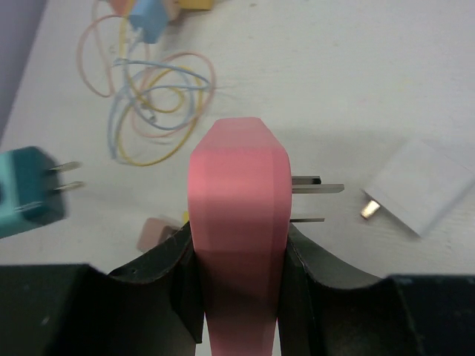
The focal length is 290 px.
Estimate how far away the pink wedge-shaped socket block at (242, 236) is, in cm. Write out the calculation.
Physical size ≈ 2.9 cm
Endpoints: (192, 236), (286, 236)
Size in pixels = 286 − 192 = 94 px
Distance from the camera = focal length × physical size ÷ size in pixels = 290 × 2.9 ÷ 94 = 8.9 cm
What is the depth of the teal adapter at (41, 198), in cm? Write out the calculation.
Physical size ≈ 4.1 cm
Endpoints: (41, 151), (41, 225)
Size in pixels = 225 − 151 = 74 px
Distance from the camera = focal length × physical size ÷ size in pixels = 290 × 4.1 ÷ 74 = 16.1 cm
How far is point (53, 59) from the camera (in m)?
0.585
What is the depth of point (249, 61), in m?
0.345
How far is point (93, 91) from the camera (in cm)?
48.7
